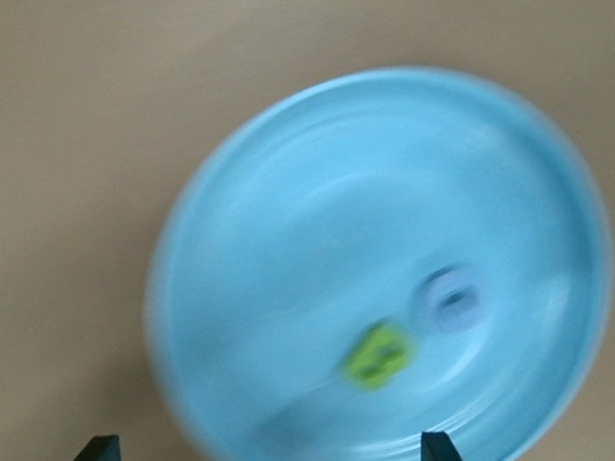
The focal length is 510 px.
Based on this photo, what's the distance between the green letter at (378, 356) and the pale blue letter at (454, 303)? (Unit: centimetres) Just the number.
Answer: 4.4
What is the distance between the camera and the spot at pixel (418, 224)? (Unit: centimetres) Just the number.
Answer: 23.3
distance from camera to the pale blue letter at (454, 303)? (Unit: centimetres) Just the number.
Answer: 24.0
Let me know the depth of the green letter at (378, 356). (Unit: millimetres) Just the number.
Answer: 235
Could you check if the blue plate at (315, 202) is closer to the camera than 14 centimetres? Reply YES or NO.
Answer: NO
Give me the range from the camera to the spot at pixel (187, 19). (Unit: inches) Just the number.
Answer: 8.2
